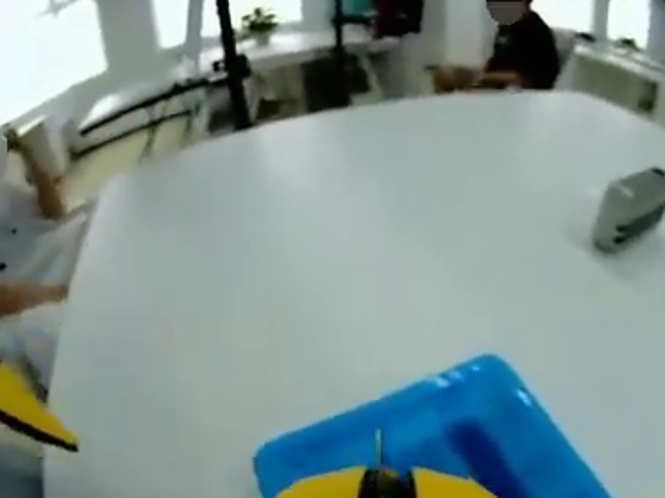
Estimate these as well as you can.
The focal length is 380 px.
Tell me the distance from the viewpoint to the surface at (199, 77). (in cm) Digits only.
62.4

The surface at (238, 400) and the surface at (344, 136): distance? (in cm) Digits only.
43.7

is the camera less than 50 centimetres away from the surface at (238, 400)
Yes

